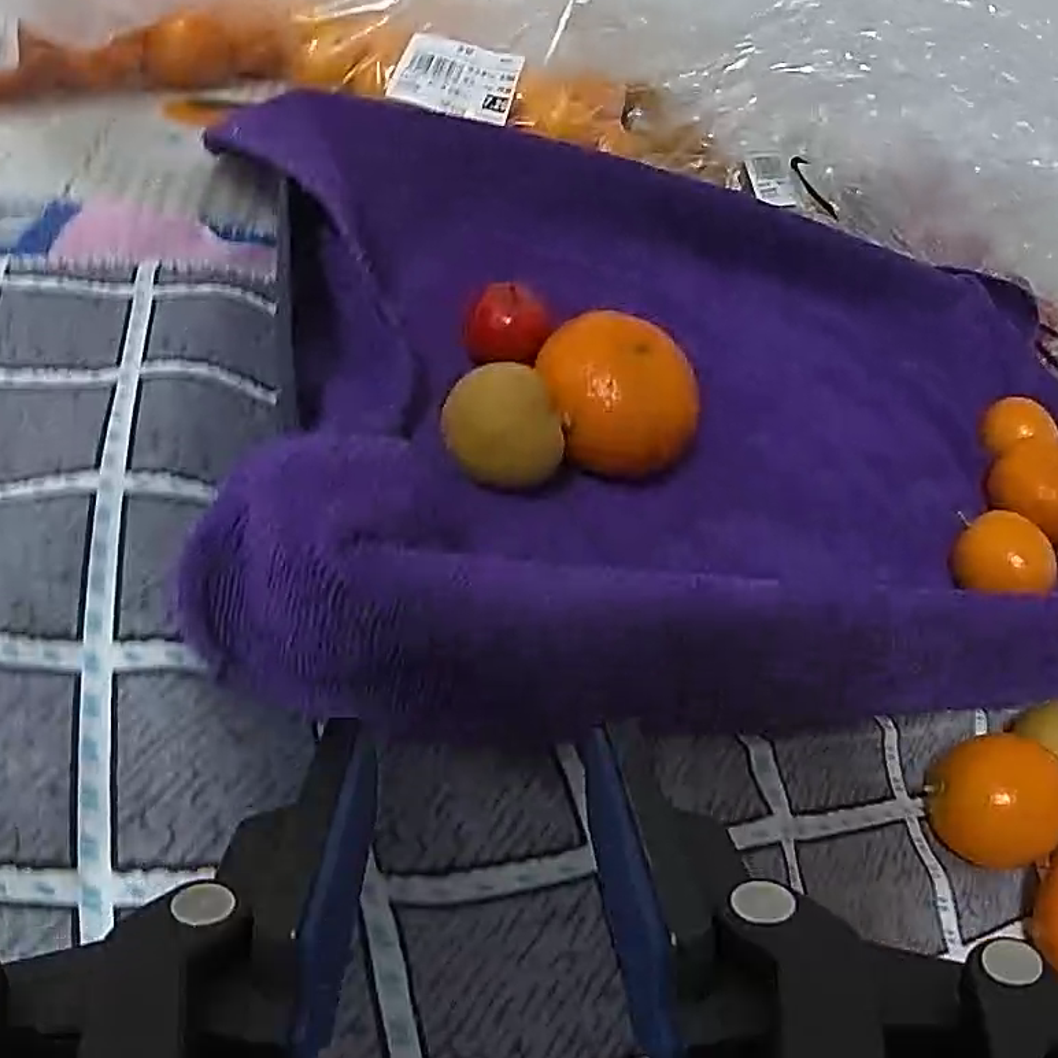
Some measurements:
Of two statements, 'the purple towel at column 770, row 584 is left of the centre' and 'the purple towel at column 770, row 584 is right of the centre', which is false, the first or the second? the first
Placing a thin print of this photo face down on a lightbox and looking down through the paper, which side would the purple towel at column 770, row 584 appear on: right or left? left
